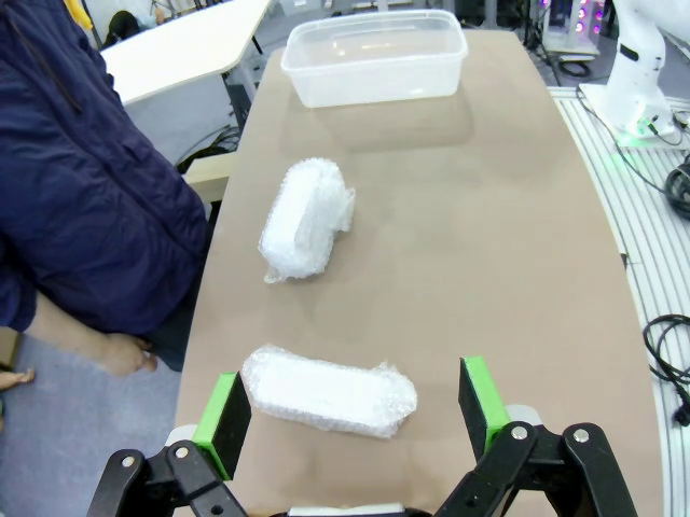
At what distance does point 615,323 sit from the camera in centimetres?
41.0

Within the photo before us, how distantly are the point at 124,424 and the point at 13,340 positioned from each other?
1107 millimetres

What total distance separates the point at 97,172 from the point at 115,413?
1442 millimetres

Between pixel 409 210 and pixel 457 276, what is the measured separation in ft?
0.404

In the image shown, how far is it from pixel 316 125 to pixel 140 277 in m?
0.404

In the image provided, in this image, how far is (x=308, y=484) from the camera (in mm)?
384

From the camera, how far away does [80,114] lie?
0.455 metres

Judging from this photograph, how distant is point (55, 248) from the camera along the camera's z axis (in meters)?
0.456

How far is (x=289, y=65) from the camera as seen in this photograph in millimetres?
640

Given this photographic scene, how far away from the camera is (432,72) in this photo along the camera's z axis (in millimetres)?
605

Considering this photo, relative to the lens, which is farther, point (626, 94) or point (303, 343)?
point (626, 94)

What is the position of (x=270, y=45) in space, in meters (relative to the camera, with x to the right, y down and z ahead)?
(-0.579, -1.612, 2.534)

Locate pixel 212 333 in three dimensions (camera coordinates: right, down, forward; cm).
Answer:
(-18.1, 9.1, 49.7)

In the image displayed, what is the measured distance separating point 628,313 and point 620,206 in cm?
34.3

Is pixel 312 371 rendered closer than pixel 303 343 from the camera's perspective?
Yes

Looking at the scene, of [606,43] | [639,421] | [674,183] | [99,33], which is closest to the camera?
[639,421]

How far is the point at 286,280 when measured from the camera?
52.1 cm

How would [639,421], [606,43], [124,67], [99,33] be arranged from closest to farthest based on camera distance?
[639,421] < [124,67] < [606,43] < [99,33]

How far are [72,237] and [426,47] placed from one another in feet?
2.389

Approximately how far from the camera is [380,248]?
52.3cm

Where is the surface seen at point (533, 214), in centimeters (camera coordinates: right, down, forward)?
(26.1, -7.1, 51.0)

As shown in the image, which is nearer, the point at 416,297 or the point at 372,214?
the point at 416,297

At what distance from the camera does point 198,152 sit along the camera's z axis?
2092mm
